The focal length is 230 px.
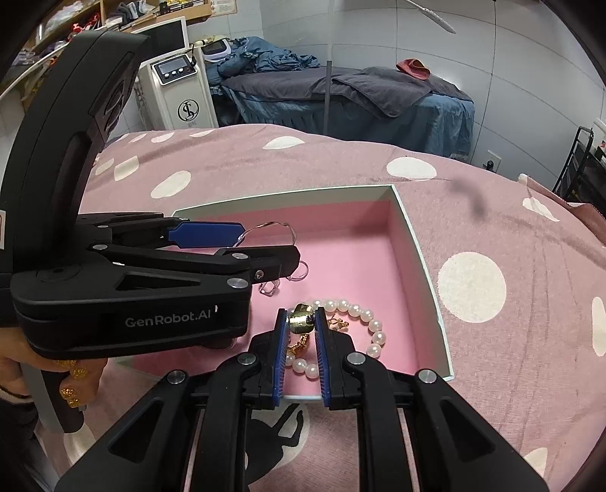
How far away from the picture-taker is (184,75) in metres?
0.875

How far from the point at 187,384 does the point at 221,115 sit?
6.063ft

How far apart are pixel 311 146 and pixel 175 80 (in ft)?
3.898

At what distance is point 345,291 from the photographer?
0.568 ft

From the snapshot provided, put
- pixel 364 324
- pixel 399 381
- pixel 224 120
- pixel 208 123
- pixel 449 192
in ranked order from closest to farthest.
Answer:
pixel 399 381, pixel 364 324, pixel 449 192, pixel 208 123, pixel 224 120

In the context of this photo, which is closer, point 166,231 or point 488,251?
point 166,231

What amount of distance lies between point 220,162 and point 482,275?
1.217 feet

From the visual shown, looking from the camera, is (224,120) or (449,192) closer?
(449,192)

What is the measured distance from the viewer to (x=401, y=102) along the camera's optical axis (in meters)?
0.533

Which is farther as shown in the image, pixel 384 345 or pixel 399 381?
pixel 384 345

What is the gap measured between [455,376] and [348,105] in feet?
2.520

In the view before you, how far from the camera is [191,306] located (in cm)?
6.5

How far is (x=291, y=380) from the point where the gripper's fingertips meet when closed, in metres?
0.047

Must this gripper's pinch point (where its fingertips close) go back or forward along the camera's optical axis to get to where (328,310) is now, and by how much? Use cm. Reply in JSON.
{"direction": "forward", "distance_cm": 3.3}

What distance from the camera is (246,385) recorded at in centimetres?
6.9

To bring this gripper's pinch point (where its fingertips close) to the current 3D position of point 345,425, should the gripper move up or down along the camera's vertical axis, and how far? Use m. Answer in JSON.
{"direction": "down", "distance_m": 0.067}

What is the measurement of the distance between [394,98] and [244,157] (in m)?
0.523

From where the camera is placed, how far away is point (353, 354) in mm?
80

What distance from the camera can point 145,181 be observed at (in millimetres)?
331

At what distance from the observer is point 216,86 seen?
1.332 m

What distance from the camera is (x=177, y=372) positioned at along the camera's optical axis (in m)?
0.066

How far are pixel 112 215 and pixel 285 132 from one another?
0.353 metres

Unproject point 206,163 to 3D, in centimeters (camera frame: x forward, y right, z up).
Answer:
(33.5, -15.7, 14.9)

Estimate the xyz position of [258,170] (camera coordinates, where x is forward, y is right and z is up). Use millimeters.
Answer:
(297, -61, 115)

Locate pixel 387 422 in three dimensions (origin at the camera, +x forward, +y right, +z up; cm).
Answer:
(4.9, 2.3, -4.6)

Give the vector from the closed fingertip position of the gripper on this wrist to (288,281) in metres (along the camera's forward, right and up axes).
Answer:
(0.058, -0.013, 0.015)

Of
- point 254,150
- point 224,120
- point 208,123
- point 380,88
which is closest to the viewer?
point 254,150
